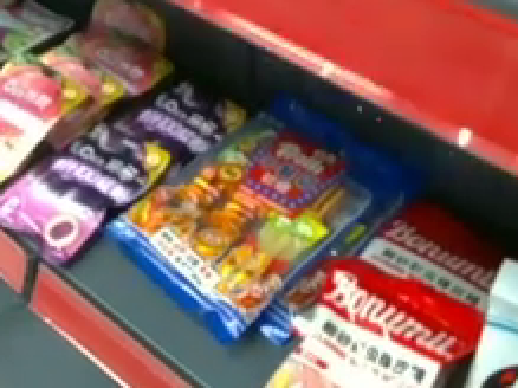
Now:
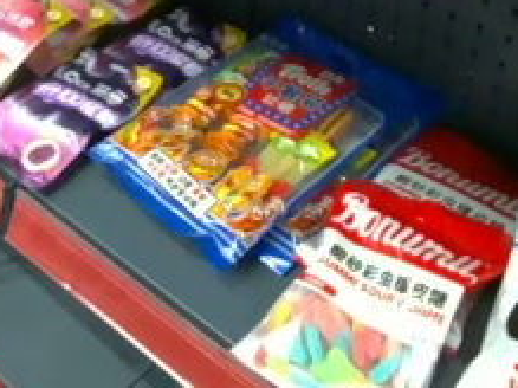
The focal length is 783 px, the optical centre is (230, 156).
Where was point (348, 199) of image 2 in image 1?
[339, 278]
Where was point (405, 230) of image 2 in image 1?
[389, 309]
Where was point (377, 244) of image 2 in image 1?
[364, 322]
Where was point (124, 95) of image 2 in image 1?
[135, 171]
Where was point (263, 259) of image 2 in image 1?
[263, 330]
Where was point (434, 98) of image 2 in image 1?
[417, 173]
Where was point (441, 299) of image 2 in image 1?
[419, 375]
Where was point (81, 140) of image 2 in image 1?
[97, 217]
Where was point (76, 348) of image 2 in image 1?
out of view
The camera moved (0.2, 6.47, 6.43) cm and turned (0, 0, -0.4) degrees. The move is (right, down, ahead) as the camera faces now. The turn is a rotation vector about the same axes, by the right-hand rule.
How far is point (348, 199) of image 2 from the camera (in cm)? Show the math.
In image 1: (339, 278)
Lens distortion: small
Corrected for the turn = (339, 278) rotated by (0, 0, 0.4) degrees = (338, 279)
Shift in y = 279 - 199 = 80 px
Pixels from centre = 279 - 156 = 123 px
Depth = (focal length × move down - pixels from centre × move ahead) / shift = (783 × 6.47 - 123 × 6.43) / 80 = (5066.01 - 790.89) / 80 = 4275.12 / 80 = 53.4 cm
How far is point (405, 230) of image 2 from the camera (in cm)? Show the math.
In image 1: (389, 309)
Lens distortion: small
Corrected for the turn = (389, 309) rotated by (0, 0, 0.4) degrees = (388, 310)
Shift in y = 310 - 230 = 80 px
Pixels from centre = 310 - 156 = 154 px
Depth = (focal length × move down - pixels from centre × move ahead) / shift = (783 × 6.47 - 154 × 6.43) / 80 = (5066.01 - 990.22) / 80 = 4075.79 / 80 = 50.9 cm
